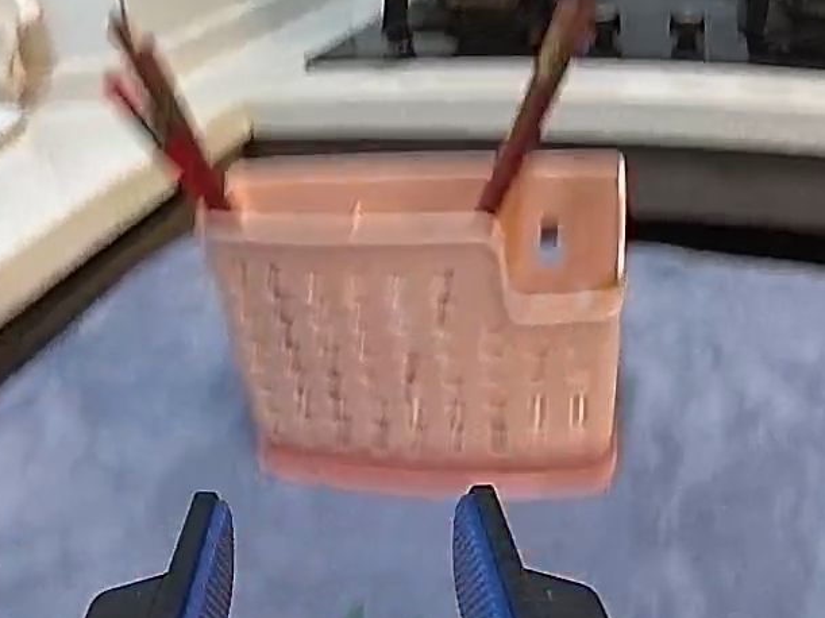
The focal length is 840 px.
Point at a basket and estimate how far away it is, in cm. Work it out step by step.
Position in the image: (421, 346)
Endpoints: (230, 323), (620, 323)
Apparent size = 620 - 230 = 390 px
Actual size ≈ 17.7 cm
Depth = focal length * actual size / apparent size = 840 * 17.7 / 390 = 38.1 cm
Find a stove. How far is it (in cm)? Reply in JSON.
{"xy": [759, 16], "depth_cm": 83.6}
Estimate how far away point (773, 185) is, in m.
0.687
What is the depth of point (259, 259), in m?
0.366
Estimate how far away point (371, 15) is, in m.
1.153
